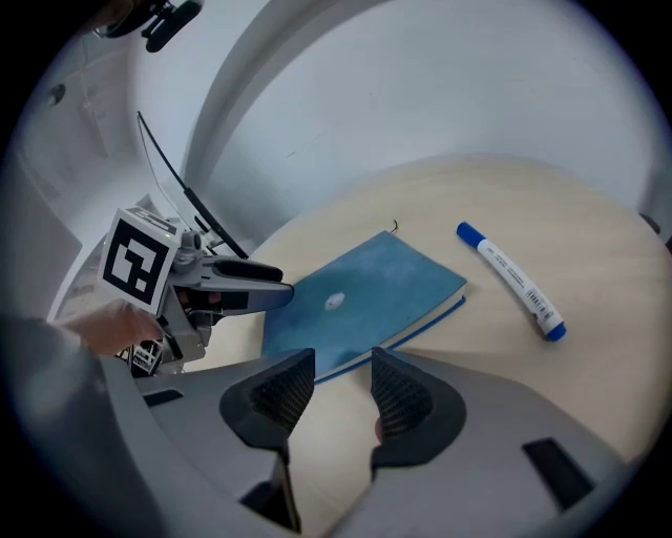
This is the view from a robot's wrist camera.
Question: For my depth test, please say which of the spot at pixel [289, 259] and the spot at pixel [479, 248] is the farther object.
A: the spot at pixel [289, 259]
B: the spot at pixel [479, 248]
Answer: A

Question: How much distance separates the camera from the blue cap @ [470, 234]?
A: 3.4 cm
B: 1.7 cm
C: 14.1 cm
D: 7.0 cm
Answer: C

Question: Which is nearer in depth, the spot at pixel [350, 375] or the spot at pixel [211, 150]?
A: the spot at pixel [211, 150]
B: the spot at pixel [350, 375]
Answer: B

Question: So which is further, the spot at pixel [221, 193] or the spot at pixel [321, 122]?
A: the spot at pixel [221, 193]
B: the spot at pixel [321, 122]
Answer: A

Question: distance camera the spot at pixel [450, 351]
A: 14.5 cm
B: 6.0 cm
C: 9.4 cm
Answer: C

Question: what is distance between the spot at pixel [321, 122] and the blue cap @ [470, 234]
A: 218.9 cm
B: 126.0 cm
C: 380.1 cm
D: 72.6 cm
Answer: D

